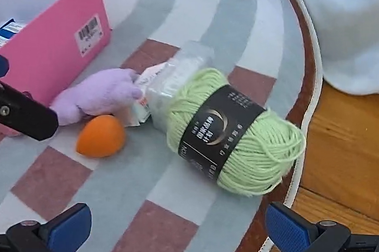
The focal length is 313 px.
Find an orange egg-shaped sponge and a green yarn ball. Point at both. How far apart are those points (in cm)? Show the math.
Orange egg-shaped sponge: at (101, 136), depth ≈ 29.6 cm
Green yarn ball: at (229, 139), depth ≈ 24.2 cm
Difference in the image plane ≈ 11.4 cm
Depth difference = 29.6 − 24.2 = 5.4 cm
Straight-line distance = √(difference in the image plane² + depth difference²) = √(11.4² + 5.4²) = 12.6 cm
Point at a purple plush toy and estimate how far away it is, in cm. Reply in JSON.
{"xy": [96, 95], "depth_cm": 30.0}
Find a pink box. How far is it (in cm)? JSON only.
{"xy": [62, 30], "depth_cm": 32.8}
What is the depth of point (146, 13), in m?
0.46
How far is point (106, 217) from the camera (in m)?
0.28
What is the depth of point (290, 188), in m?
0.28
